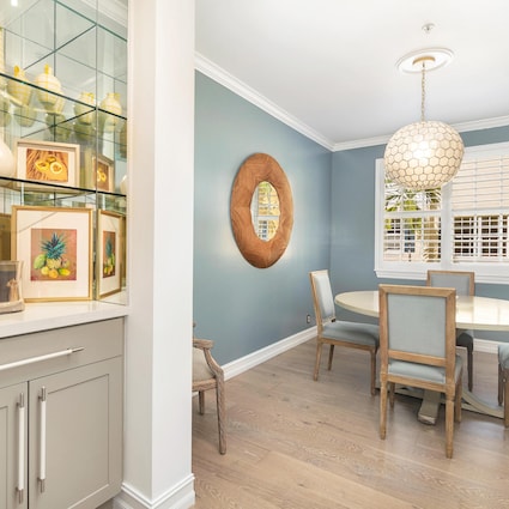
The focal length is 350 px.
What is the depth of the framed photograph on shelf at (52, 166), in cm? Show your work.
Opposite edges: (16, 160), (80, 166)
Physical span ≈ 27.3 cm
Span in pixels = √((80 - 16)² + (166 - 160)²) = 64 px
Distance from the camera = focal length · physical span / span in pixels = 350 · 27.3 / 64 = 149.3 cm
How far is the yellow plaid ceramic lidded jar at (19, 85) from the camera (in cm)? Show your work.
Opposite edges: (13, 67), (28, 105)
Physical span ≈ 16.6 cm
Span in pixels = √((28 - 13)² + (105 - 67)²) = 41 px
Distance from the camera = focal length · physical span / span in pixels = 350 · 16.6 / 41 = 141.7 cm
